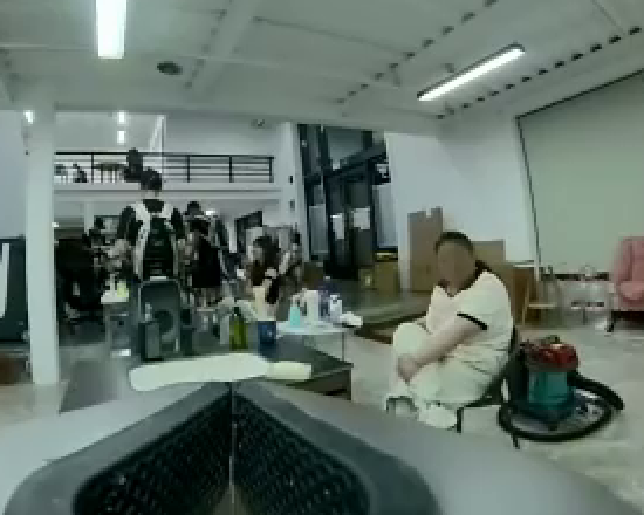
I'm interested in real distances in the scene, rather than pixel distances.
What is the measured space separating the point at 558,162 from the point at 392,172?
258.5 centimetres

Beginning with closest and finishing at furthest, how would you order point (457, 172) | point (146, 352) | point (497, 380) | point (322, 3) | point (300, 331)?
point (146, 352) < point (497, 380) < point (300, 331) < point (322, 3) < point (457, 172)

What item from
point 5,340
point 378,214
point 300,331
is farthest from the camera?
point 378,214

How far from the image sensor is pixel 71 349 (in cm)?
282.8

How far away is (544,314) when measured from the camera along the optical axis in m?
4.28

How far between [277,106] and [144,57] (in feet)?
5.41

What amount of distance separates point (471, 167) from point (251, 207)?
332.2 cm

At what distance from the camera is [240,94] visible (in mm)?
3545

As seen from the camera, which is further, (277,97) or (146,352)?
(277,97)

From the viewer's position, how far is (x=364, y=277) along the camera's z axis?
6320 mm

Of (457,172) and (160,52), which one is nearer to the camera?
(160,52)

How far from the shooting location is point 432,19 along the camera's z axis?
2661 millimetres

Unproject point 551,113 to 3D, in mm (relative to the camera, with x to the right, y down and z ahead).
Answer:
(2948, -1679, 4059)

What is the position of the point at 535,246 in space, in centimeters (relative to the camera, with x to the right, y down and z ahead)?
(279.0, -8.4, 454.1)

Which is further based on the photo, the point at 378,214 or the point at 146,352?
the point at 378,214

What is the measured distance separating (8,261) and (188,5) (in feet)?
9.83

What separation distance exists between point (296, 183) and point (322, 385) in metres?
4.76

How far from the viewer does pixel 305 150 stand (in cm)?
573.0

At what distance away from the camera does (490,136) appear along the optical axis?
15.261ft

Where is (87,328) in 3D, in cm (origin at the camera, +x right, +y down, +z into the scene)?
(-252.5, 86.7, 335.4)

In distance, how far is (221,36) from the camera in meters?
2.38

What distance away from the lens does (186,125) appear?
15.857ft

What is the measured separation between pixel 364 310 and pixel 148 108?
3603mm
